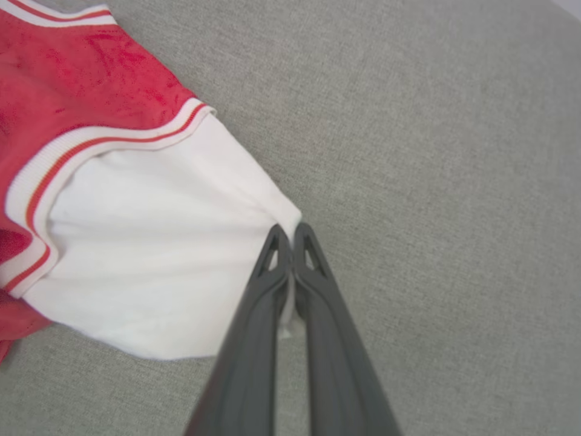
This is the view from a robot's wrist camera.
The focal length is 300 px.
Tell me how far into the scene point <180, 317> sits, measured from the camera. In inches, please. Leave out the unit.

5.6

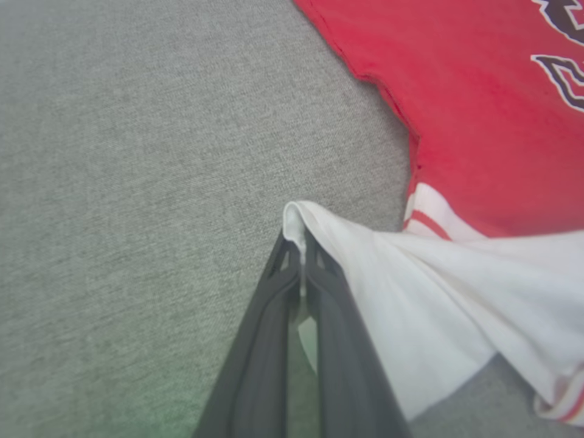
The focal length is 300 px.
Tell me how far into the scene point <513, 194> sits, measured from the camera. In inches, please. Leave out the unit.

4.3

